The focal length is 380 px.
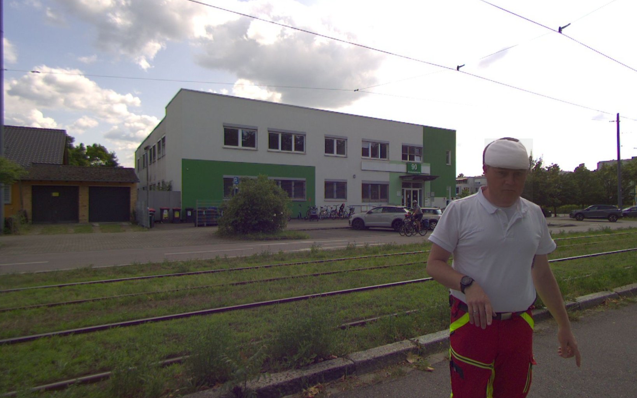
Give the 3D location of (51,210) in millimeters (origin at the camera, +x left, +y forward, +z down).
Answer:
(16362, 23823, 649)

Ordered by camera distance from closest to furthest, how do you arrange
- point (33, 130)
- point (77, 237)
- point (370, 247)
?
point (370, 247) < point (77, 237) < point (33, 130)

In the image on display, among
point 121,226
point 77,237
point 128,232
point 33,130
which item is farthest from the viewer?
point 33,130

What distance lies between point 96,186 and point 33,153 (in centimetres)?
618

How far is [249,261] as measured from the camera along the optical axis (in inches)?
362

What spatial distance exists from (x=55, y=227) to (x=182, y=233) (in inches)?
289

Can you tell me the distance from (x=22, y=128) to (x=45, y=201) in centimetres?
1174

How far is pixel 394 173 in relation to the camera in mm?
37892

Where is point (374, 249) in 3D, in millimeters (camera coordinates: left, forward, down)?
(-1661, 11255, 1426)

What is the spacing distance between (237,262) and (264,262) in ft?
2.08

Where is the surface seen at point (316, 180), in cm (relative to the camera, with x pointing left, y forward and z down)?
(15, 3328, -156)

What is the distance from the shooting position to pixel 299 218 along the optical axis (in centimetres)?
2932

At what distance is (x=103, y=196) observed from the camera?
25292 mm

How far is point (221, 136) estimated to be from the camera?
29161 mm

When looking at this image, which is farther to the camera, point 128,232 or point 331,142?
point 331,142

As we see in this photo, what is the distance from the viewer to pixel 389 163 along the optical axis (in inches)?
1476

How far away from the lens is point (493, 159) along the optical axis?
1.45 meters

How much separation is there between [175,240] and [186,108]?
14.5m

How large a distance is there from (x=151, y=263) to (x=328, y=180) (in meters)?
25.9

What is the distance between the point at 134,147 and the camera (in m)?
52.4

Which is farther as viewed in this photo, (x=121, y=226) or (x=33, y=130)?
(x=33, y=130)

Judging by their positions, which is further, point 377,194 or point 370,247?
point 377,194

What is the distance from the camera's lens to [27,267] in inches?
354
